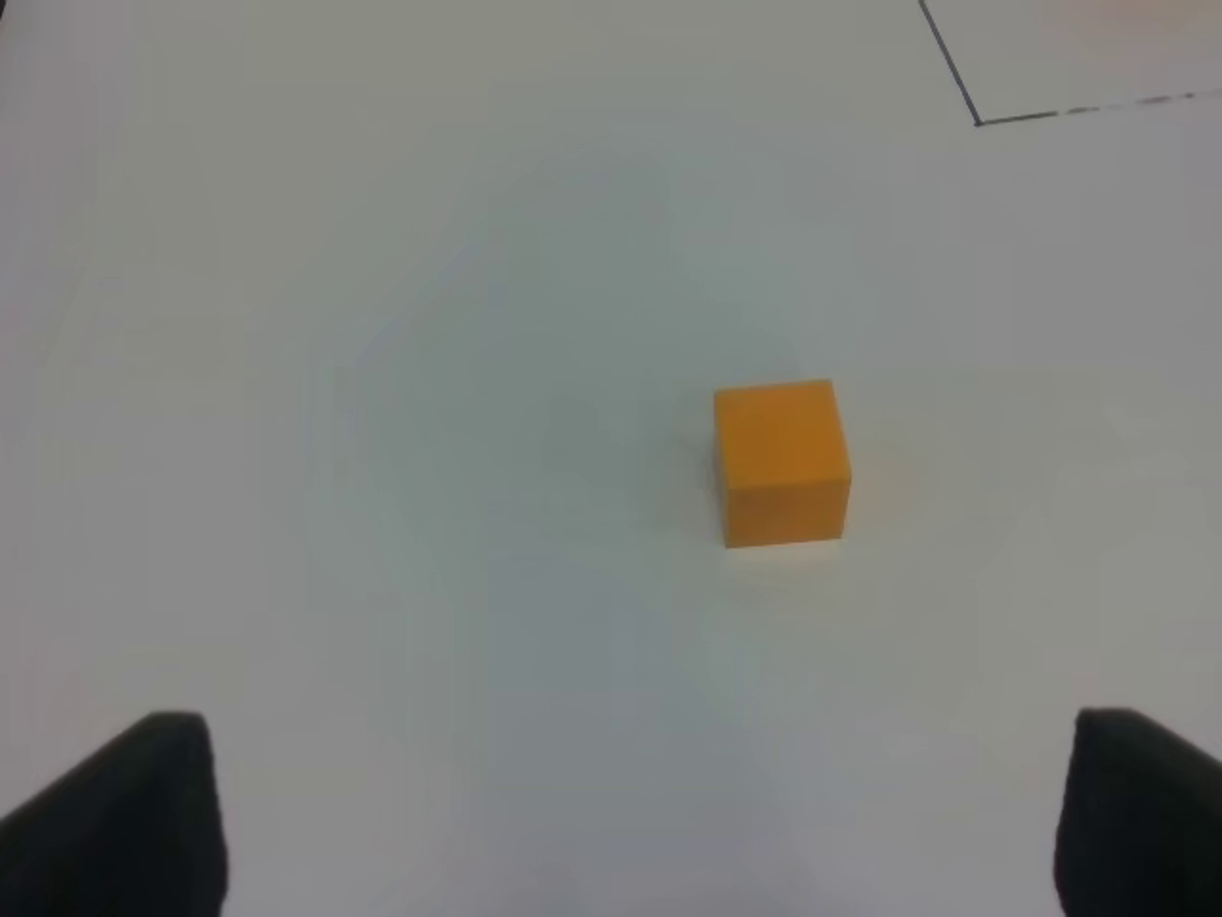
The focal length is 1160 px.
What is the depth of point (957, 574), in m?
0.375
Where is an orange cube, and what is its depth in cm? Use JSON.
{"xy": [781, 461], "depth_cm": 36.2}
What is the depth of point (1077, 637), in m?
0.360
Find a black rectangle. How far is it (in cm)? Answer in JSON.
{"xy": [993, 115], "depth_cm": 49.9}
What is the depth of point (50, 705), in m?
0.371
